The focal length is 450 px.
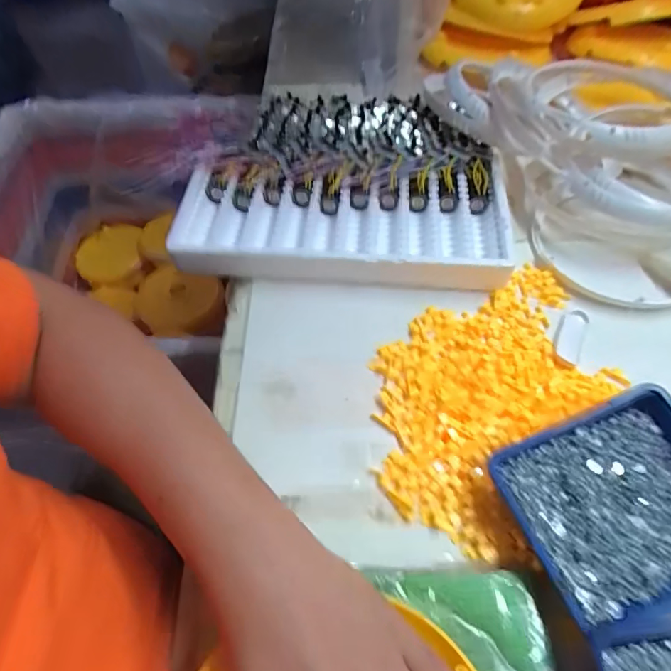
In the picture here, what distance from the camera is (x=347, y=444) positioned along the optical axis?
37.3cm

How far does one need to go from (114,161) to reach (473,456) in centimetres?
101.3

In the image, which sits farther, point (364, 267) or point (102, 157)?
point (102, 157)

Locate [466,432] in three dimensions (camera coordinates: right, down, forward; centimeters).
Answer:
(10.6, 7.8, 36.3)

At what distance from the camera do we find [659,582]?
0.907 feet

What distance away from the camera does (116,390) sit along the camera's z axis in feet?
0.92

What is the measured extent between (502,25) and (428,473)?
1.850ft

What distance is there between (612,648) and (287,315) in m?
0.35

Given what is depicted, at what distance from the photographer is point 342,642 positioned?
233mm

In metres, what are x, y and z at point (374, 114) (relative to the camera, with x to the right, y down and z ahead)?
(0.049, -0.272, 0.555)

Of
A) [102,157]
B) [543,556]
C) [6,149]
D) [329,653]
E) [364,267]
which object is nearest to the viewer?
[329,653]

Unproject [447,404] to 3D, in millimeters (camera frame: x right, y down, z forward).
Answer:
(93, 57, 373)

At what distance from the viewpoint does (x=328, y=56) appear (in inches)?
26.06

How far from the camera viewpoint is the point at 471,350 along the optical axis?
40.5 cm

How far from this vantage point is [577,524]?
30.1 centimetres

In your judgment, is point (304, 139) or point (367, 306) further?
point (304, 139)

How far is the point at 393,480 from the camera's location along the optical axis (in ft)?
1.16

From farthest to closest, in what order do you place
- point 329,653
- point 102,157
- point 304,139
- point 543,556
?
1. point 102,157
2. point 304,139
3. point 543,556
4. point 329,653

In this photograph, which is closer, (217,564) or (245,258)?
(217,564)

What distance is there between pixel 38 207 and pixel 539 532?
42.93 inches

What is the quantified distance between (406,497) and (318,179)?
1.154 feet

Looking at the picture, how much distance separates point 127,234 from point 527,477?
3.718ft

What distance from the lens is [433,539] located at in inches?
13.01
